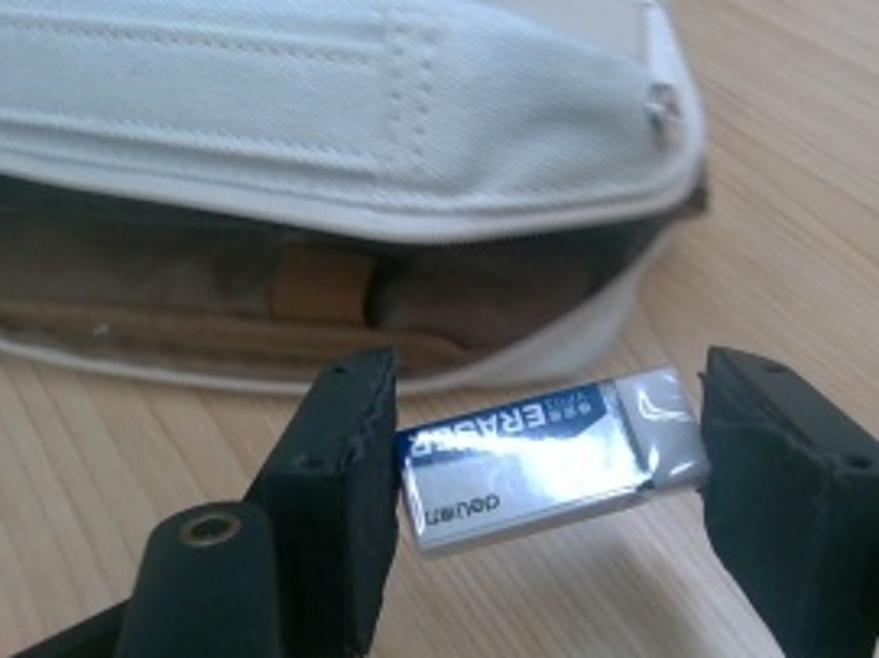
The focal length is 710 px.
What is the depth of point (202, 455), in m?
0.17
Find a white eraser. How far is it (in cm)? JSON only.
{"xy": [540, 458], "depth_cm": 8.8}
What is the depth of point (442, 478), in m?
0.09
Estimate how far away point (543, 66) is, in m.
0.12
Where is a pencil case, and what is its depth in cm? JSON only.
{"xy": [274, 121], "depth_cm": 12.2}
